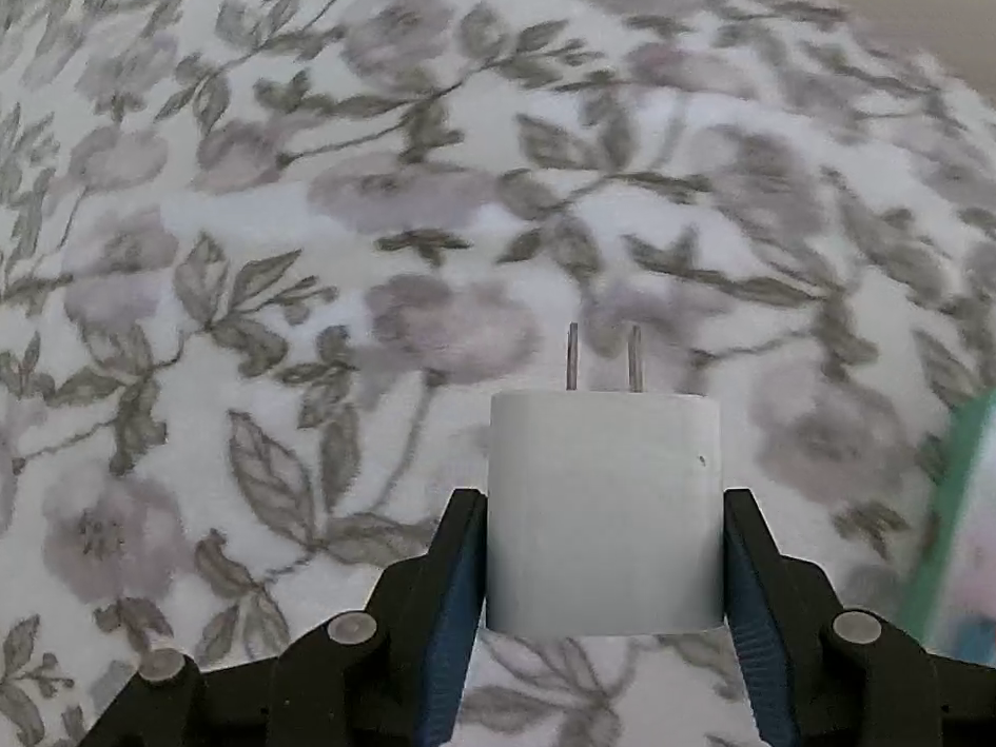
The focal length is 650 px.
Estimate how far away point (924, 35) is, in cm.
38.6
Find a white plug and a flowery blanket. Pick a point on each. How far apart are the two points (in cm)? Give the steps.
White plug: pixel (601, 485), depth ≈ 10.7 cm
Flowery blanket: pixel (151, 299), depth ≈ 23.2 cm
Offset in the image plane ≈ 19.7 cm
Depth offset = 23.2 − 10.7 = 12.5 cm
Total distance = √(offset in the image plane² + depth offset²) = √(19.7² + 12.5²) = 23.3 cm
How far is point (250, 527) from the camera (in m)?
0.207
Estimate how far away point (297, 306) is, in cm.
24.1
